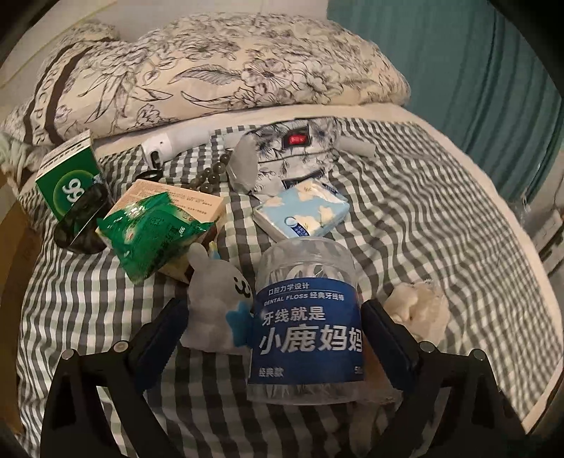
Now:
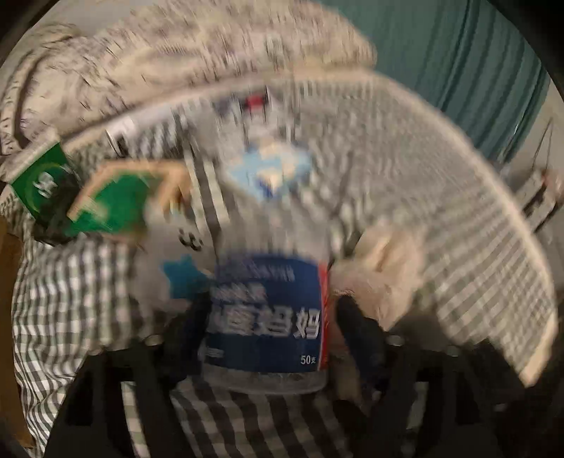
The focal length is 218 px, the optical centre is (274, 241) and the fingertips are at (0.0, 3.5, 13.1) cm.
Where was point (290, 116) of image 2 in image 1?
[328, 156]
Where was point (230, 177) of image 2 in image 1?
[266, 215]
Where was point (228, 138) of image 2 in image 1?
[266, 172]
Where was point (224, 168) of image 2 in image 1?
[261, 205]
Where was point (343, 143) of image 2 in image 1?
[378, 189]
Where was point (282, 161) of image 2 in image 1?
[319, 202]
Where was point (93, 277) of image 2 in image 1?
[115, 296]
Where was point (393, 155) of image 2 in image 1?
[424, 204]
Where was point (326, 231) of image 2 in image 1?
[358, 280]
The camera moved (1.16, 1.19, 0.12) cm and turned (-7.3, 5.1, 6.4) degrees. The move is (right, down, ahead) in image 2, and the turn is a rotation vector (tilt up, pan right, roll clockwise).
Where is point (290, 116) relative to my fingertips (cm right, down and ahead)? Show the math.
In image 1: (328, 156)
Lens distortion: too large to triangulate
Depth by eye ≈ 24.0 cm
Right of the camera ≈ 2.0 cm
Down from the camera ≈ -15.6 cm
Offset = (right, down, depth) − fingertips = (2.0, -15.6, 24.0) − (0.0, 3.5, 13.1) = (2.0, -19.1, 10.9) cm
Between the fingers? no
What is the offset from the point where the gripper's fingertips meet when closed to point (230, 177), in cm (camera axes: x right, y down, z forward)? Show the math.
In image 1: (266, 215)
Lens distortion: too large to triangulate
Depth by eye ≈ 16.2 cm
Right of the camera ≈ -3.4 cm
Down from the camera ≈ -5.0 cm
Offset = (right, down, depth) − fingertips = (-3.4, -5.0, 16.2) − (0.0, 3.5, 13.1) = (-3.4, -8.5, 3.1) cm
Between the fingers? no
